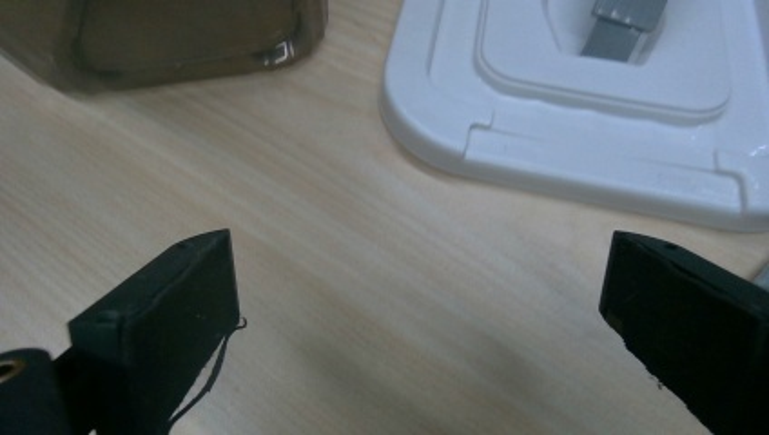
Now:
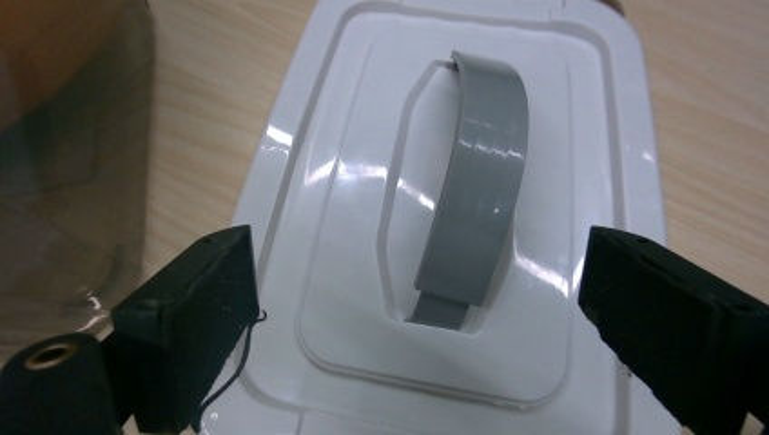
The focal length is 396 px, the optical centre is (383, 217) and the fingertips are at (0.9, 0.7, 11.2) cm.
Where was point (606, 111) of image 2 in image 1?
out of view
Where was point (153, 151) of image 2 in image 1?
out of view
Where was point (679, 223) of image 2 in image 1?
out of view
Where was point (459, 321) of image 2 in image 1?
[631, 48]
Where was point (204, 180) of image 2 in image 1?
out of view
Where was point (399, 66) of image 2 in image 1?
out of view
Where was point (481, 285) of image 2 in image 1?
[657, 8]
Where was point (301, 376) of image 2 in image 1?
[481, 98]
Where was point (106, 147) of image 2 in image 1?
out of view
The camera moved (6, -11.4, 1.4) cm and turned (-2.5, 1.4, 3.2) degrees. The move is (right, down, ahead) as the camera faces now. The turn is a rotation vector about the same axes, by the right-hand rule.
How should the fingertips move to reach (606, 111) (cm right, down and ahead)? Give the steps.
Same point in image 1: out of view, so can't triangulate
Estimated depth ≈ 18.7 cm
Right of the camera = (x − centre x) × depth / focal length = (606 − 383) × 18.7 / 396 = 10.5 cm
Down from the camera = (y − centre y) × depth / focal length = (111 − 217) × 18.7 / 396 = -5.0 cm
From the fingertips = (right, down, depth) − fingertips = (10.5, -5.0, 18.7) − (0.9, 0.7, 11.2) = (9.6, -5.7, 7.5) cm
Would closing now pinch that exact spot? no
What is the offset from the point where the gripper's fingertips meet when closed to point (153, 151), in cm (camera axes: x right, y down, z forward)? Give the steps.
Same point in image 1: out of view, so can't triangulate
Estimated depth ≈ 18.8 cm
Right of the camera ≈ -11.1 cm
Down from the camera ≈ -3.2 cm
From the fingertips = (right, down, depth) − fingertips = (-11.1, -3.2, 18.8) − (0.9, 0.7, 11.2) = (-12.0, -3.9, 7.6) cm
Would closing now pinch that exact spot? no
